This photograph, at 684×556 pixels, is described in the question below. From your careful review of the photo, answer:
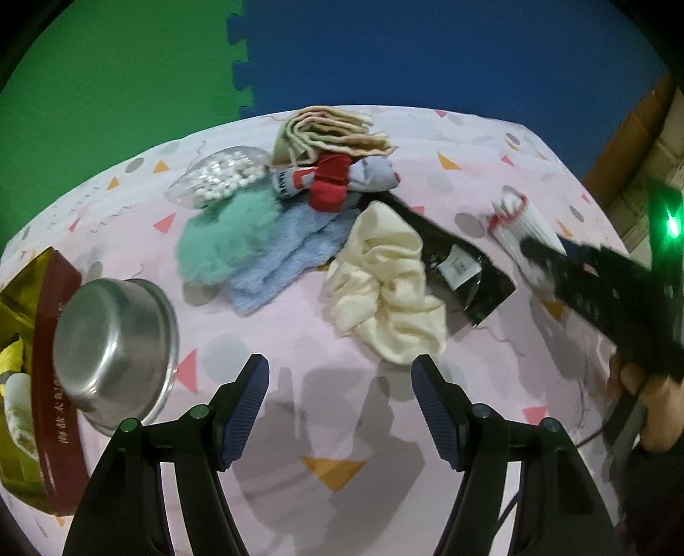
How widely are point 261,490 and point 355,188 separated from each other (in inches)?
7.24

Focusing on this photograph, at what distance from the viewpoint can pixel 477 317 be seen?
131 mm

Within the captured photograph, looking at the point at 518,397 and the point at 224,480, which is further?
the point at 518,397

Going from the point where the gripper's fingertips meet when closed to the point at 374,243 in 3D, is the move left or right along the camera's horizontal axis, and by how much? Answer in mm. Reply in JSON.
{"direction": "right", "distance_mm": 20}

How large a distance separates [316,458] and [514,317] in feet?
0.57

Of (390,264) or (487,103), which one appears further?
(487,103)

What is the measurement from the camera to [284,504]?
11.1 cm

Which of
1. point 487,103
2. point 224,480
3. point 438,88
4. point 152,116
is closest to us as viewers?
point 224,480

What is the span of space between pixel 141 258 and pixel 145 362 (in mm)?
106

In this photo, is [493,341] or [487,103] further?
[487,103]

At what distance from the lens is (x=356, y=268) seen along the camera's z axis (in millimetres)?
154

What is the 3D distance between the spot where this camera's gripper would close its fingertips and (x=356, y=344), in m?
0.03

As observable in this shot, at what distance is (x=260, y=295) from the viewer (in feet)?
0.53

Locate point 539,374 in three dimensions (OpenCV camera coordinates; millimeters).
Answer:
(152, 64, 152)

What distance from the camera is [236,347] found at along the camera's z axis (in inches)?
6.09

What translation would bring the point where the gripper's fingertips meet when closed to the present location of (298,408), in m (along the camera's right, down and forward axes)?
(-0.024, 0.033, 0.010)

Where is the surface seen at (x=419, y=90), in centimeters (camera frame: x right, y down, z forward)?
(12.3, -31.1, 31.0)

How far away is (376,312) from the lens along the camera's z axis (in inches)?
5.86

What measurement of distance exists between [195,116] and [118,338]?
1.051 feet

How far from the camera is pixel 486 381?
151mm

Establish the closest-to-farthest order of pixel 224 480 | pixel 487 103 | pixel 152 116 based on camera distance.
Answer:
pixel 224 480 < pixel 152 116 < pixel 487 103

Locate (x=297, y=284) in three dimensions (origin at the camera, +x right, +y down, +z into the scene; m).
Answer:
(-0.029, -0.005, 0.178)

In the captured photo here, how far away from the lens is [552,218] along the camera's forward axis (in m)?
0.24

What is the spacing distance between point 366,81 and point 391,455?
425 mm

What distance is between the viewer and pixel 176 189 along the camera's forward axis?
12.2 cm

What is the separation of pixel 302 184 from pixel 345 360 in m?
0.11

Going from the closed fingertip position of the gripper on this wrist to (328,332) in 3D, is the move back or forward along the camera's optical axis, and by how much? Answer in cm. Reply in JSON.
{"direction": "forward", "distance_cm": 3.3}
